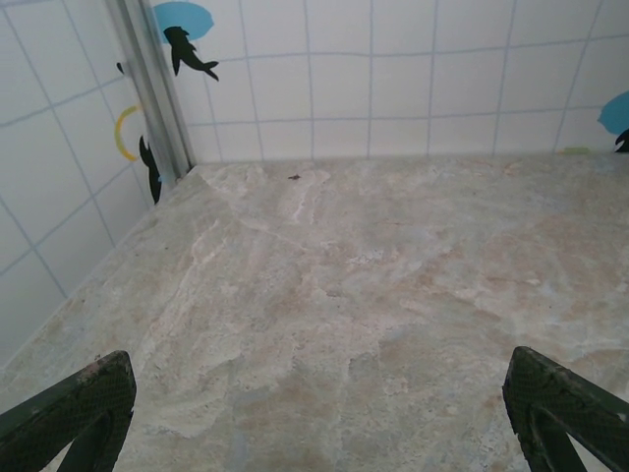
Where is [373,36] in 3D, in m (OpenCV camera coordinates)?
(0.068, -0.224, 0.426)

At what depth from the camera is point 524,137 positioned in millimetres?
461

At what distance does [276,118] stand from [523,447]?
0.468m

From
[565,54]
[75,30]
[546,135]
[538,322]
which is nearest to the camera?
[538,322]

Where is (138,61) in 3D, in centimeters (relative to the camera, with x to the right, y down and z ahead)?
(-20.9, -21.0, 45.4)

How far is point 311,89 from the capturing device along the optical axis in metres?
0.471

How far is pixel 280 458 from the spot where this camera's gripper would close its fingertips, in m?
0.123

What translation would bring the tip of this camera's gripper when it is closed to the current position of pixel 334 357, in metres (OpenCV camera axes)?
(0.012, 0.040, 0.140)

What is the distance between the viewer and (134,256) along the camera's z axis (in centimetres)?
34.9

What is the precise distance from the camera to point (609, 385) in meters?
0.201

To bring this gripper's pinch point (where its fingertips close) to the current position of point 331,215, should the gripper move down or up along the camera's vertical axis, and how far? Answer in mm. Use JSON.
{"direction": "up", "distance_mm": 54}

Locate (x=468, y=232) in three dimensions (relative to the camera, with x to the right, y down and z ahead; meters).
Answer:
(0.131, -0.005, 0.324)

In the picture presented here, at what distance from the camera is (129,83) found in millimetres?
460

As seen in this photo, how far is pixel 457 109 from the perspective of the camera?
1.492 ft

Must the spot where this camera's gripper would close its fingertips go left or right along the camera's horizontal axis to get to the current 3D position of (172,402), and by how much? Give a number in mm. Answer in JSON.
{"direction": "left", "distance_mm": 83}

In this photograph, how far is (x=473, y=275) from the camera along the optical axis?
280 mm

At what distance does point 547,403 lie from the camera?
0.256ft

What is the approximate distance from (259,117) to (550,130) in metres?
0.356

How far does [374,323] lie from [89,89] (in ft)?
1.230

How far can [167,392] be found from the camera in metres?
0.228

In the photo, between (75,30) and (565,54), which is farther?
(565,54)

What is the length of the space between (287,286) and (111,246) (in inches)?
9.84

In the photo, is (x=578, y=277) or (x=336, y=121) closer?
(x=578, y=277)

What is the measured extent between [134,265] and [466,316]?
0.896 feet

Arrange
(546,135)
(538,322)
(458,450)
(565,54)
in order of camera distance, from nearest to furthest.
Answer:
1. (458,450)
2. (538,322)
3. (565,54)
4. (546,135)

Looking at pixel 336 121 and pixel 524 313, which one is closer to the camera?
pixel 524 313

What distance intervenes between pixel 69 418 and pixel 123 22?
483mm
